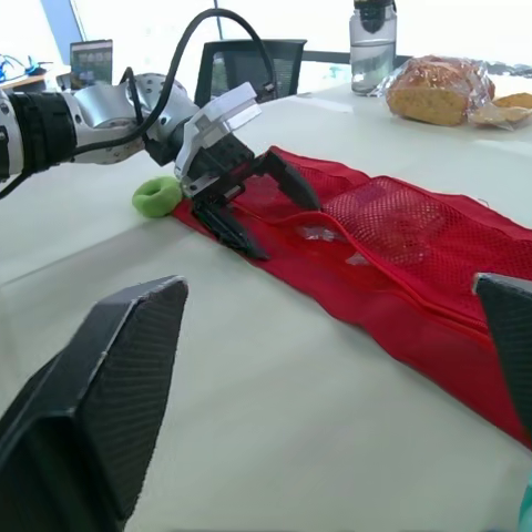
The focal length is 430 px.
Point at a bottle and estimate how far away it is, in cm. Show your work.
Position in the image: (372, 24)
Opposite edges: (350, 47), (395, 47)
Span in pixels = 395 - 350 = 45 px
True span ≈ 7.5 cm
Distance = focal length * true span / span in pixels = 430 * 7.5 / 45 = 71.7 cm
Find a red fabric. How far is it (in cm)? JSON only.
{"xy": [423, 243], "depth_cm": 33.1}
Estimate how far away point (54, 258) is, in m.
0.42
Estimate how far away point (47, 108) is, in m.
0.35
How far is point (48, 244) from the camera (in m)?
0.44
